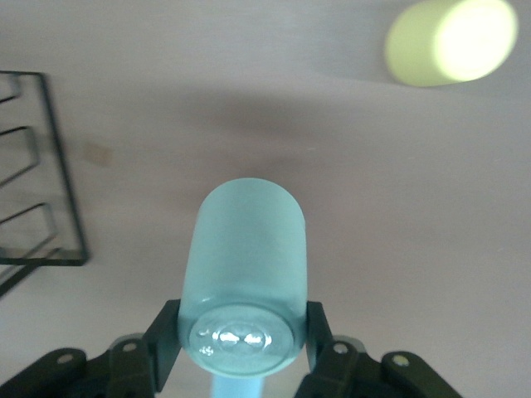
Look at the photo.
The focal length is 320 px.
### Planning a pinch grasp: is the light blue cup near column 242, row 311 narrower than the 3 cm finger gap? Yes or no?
no

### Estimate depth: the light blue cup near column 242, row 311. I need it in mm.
Estimated at 125 mm.

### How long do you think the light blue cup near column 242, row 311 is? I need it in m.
Somewhere around 0.104 m.

